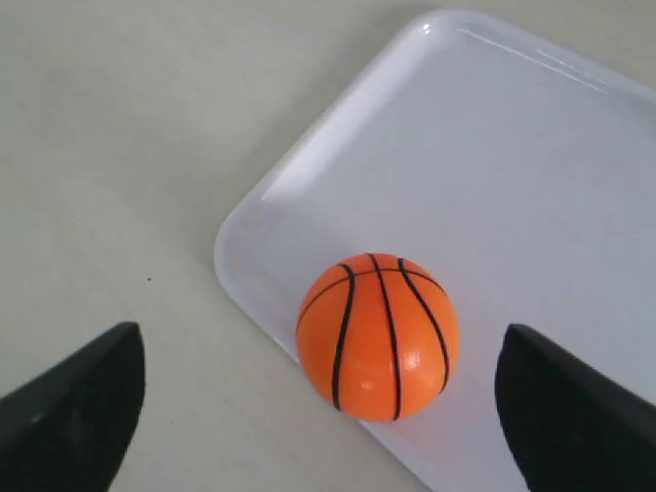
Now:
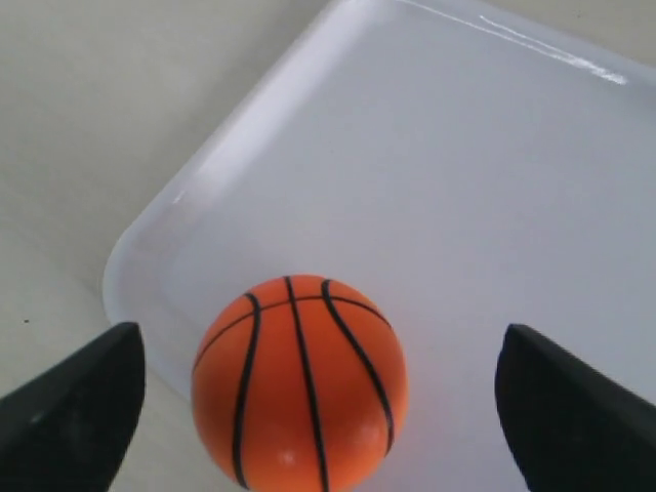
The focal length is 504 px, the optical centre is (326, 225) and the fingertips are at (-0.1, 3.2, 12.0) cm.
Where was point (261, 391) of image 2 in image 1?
[355, 337]
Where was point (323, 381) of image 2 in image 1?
[402, 333]
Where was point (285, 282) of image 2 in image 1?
[370, 257]
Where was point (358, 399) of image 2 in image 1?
[427, 349]
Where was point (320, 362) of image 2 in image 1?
[400, 318]
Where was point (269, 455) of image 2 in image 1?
[360, 386]
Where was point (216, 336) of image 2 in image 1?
[320, 293]
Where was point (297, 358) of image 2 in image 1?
[383, 314]
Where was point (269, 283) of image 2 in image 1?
[356, 257]
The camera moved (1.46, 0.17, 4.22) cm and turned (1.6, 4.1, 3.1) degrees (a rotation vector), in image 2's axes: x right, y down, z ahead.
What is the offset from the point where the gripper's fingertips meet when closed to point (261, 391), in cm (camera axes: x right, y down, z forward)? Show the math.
Match in image 1: (355, 337)
Lens distortion: small
With the camera's turn undone = (355, 337) rotated by (-1.6, -4.1, -3.1) degrees = (325, 351)
Disparity in x = 325 − 261 = 64 px
Pixels from centre = 325 − 326 = -1 px
Depth = (focal length × move right − pixels from centre × move ahead) ÷ disparity = (504 × 1.46 − (-1) × 4.22) ÷ 64 = (735.84 − (-4.22)) ÷ 64 = 740.06 ÷ 64 = 11.6 cm
Right of the camera = (x − centre x) × depth ÷ focal length = (261 − 326) × 11.6 ÷ 504 = -1.5 cm
Down from the camera = (y − centre y) × depth ÷ focal length = (391 − 225) × 11.6 ÷ 504 = 3.8 cm
Offset = (right, down, depth) − fingertips = (-1.5, 3.8, 11.6) − (-0.1, 3.2, 12.0) = (-1.4, 0.6, -0.4) cm
Is that point where the fingertips would close? yes
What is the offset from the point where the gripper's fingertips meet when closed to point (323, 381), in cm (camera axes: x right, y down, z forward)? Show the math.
Match in image 1: (402, 333)
Lens distortion: small
With the camera's turn undone = (402, 333) rotated by (-1.6, -4.1, -3.1) degrees = (372, 344)
Disparity in x = 372 − 323 = 49 px
Pixels from centre = 372 − 326 = 46 px
Depth = (focal length × move right − pixels from centre × move ahead) ÷ disparity = (504 × 1.46 − 46 × 4.22) ÷ 49 = (735.84 − 194.12) ÷ 49 = 541.72 ÷ 49 = 11.1 cm
Right of the camera = (x − centre x) × depth ÷ focal length = (323 − 326) × 11.1 ÷ 504 = -0.1 cm
Down from the camera = (y − centre y) × depth ÷ focal length = (381 − 225) × 11.1 ÷ 504 = 3.4 cm
Offset = (right, down, depth) − fingertips = (-0.1, 3.4, 11.1) − (-0.1, 3.2, 12.0) = (0.0, 0.2, -0.9) cm
Is that point where the fingertips would close? yes
